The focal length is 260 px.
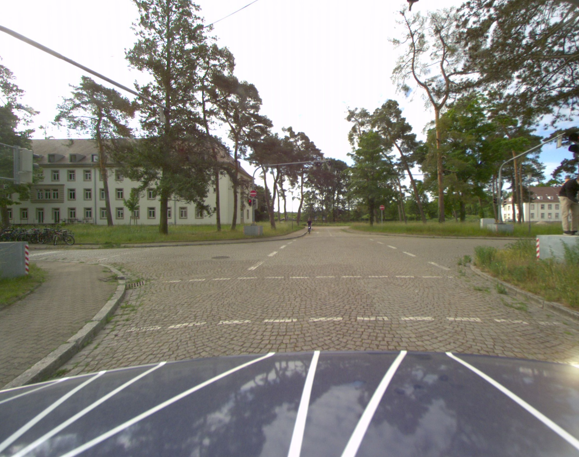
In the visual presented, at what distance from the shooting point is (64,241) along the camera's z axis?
18.8m

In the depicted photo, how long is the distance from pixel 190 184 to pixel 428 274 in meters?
16.4

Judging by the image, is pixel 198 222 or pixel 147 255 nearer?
pixel 147 255

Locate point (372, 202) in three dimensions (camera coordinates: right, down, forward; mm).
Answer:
(12006, -3717, 34948)

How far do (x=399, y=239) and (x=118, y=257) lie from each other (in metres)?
18.6

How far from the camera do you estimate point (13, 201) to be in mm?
24767

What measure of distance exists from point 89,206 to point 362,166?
49.9 m

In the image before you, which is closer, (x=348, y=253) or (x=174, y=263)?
(x=174, y=263)

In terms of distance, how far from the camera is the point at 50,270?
10460 millimetres

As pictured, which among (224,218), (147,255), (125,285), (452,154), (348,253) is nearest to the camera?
(125,285)

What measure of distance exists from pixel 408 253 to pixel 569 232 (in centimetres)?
671

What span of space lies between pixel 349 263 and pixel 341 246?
19.2 ft

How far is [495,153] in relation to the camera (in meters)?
30.0

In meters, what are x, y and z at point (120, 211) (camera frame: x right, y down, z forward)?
(-30.27, -3.16, 50.79)

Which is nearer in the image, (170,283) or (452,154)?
(170,283)

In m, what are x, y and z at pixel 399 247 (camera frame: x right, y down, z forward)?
(6.56, 1.14, 14.39)

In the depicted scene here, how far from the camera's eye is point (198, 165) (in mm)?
20810

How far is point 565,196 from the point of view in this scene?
18.4ft

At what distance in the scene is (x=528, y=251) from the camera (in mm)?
7438

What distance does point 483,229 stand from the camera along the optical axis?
2168cm

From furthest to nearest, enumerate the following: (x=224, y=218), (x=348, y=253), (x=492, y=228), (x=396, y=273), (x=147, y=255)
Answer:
1. (x=224, y=218)
2. (x=492, y=228)
3. (x=147, y=255)
4. (x=348, y=253)
5. (x=396, y=273)

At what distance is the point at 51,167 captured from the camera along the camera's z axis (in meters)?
52.2

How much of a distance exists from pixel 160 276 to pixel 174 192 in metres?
10.5
